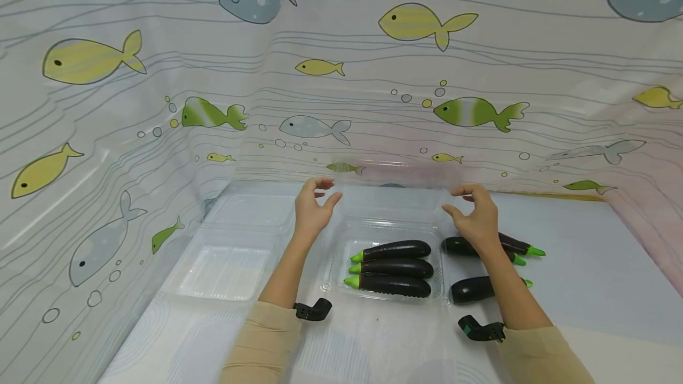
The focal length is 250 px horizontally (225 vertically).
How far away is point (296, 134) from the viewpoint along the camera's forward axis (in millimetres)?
590

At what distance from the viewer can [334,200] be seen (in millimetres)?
463

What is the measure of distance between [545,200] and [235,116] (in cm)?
76.9

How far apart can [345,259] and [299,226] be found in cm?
17.2

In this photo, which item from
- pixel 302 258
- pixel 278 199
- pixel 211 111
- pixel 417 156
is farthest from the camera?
pixel 278 199

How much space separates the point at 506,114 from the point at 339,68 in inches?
13.53

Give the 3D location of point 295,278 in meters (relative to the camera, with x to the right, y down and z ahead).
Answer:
(-0.083, 0.156, 0.403)

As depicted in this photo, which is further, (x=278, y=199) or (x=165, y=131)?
(x=278, y=199)

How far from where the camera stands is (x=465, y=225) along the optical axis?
1.389 feet

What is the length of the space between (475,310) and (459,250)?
12.7 centimetres

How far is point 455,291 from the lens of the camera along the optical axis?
462 millimetres

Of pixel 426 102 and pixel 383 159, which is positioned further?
pixel 383 159

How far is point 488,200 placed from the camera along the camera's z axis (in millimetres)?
426

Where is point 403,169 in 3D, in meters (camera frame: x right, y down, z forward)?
(0.146, -0.065, 0.636)

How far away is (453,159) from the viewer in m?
0.58

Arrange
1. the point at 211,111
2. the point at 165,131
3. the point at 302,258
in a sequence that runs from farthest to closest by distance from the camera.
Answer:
the point at 211,111
the point at 165,131
the point at 302,258

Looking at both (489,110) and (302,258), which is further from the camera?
(489,110)

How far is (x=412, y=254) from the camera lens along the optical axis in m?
0.51

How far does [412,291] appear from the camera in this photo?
1.548 feet

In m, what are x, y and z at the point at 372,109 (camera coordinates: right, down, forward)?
(0.055, -0.192, 0.521)

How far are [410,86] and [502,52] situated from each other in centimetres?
15.6

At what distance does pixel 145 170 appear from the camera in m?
0.44

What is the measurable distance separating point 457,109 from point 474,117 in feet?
0.14
